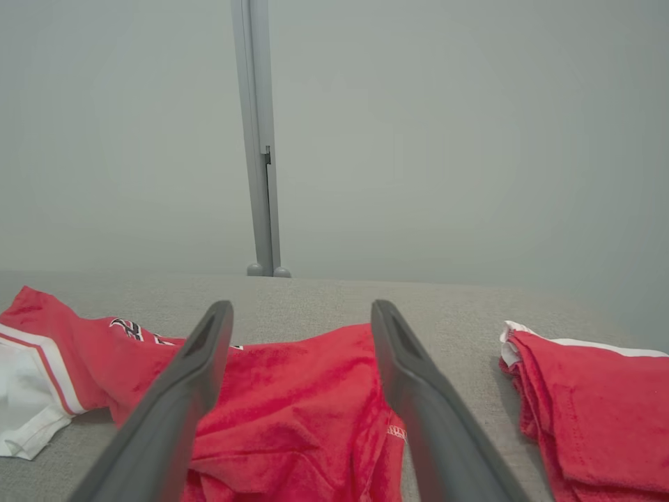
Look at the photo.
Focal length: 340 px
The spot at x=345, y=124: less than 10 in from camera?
no
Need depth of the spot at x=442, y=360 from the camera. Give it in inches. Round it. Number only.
12
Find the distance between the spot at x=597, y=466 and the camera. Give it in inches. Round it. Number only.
8
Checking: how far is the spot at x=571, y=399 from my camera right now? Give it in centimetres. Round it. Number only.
23
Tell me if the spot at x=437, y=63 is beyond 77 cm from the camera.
no
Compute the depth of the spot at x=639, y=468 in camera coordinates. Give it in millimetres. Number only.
194
